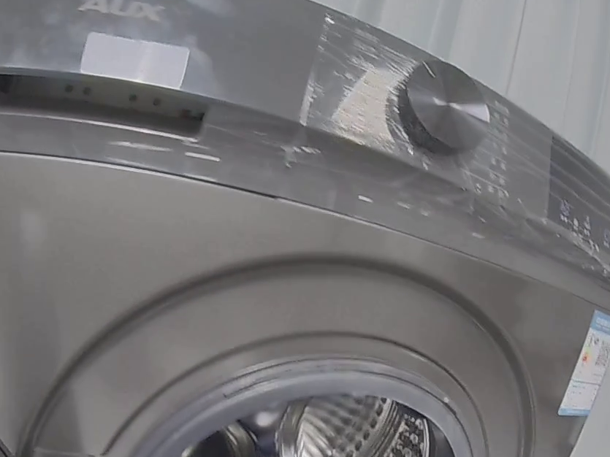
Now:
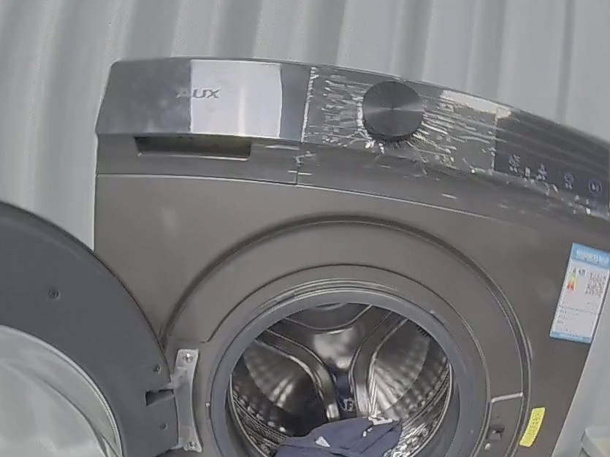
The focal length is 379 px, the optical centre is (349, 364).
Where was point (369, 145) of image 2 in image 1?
[407, 152]
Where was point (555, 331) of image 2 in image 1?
[563, 408]
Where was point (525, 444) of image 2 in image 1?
out of view
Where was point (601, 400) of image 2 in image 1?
hidden
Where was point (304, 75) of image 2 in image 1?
[313, 18]
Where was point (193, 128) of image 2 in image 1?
[102, 67]
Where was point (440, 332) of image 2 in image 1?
[448, 421]
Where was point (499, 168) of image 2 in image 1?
[551, 215]
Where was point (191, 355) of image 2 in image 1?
out of view
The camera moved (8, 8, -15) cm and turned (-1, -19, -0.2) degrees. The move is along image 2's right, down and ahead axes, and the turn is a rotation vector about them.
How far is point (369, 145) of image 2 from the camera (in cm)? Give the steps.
In image 1: (407, 152)
Lens distortion: too large to triangulate
Depth ≈ 32.9 cm
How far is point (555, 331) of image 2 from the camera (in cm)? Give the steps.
In image 1: (563, 408)
Lens distortion: too large to triangulate
Depth ≈ 42.0 cm
